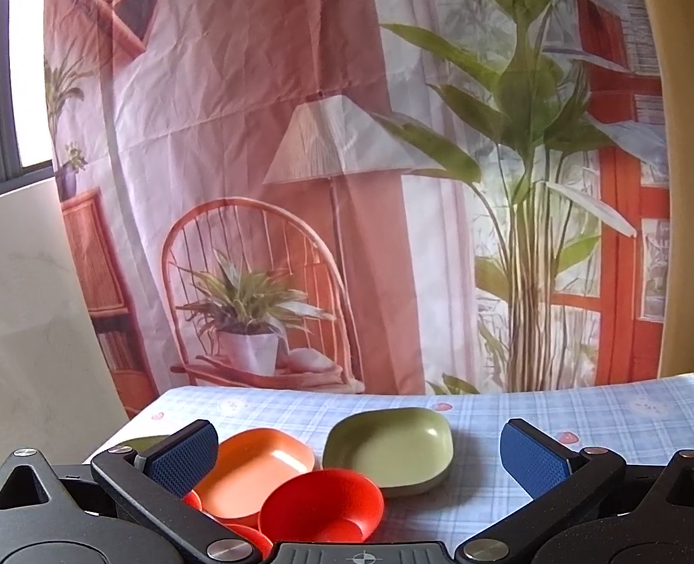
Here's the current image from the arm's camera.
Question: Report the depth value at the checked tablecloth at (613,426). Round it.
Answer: 44 cm.

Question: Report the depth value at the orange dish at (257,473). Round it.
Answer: 49 cm.

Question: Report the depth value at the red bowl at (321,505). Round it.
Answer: 40 cm.

